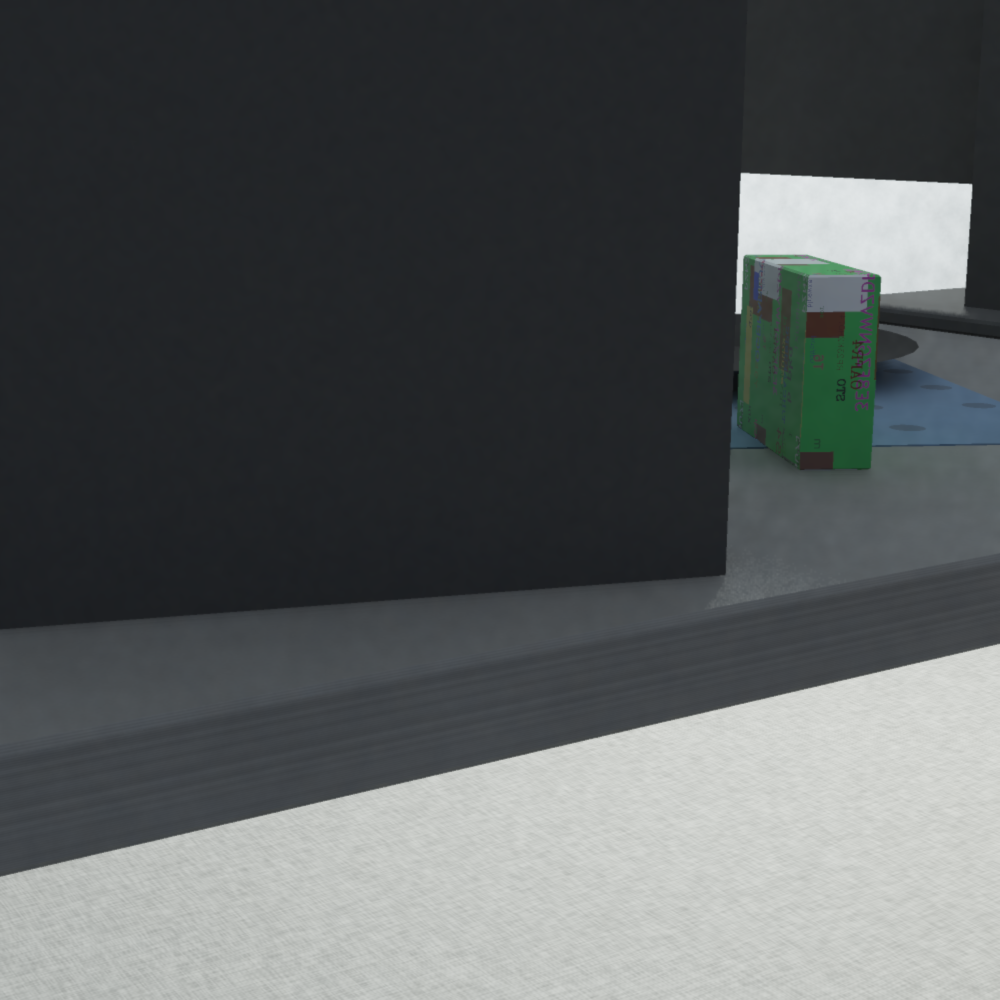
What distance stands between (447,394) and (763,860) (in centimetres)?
159.8

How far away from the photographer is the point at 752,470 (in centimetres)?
64.7

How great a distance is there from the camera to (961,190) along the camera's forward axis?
11.278 feet

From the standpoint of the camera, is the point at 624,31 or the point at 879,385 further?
the point at 879,385

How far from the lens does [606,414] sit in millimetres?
477

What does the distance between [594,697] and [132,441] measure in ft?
0.440

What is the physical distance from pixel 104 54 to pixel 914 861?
5.669 ft

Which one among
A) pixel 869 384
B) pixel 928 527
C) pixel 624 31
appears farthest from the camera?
pixel 869 384

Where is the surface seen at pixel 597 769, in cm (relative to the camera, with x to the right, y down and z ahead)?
(12.5, 34.5, 223.6)

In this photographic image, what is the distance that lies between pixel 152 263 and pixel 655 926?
1.483 m

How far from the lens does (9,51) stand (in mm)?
412

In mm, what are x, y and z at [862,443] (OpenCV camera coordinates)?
(134, -21, 643)

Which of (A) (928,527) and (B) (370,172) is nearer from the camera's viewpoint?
(B) (370,172)

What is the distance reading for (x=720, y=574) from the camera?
0.497m

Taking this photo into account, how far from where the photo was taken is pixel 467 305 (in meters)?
0.458

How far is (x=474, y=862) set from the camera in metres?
1.956

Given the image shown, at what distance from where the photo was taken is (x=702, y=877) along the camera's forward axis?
1.923m

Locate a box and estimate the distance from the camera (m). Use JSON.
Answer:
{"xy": [809, 359], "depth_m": 0.634}
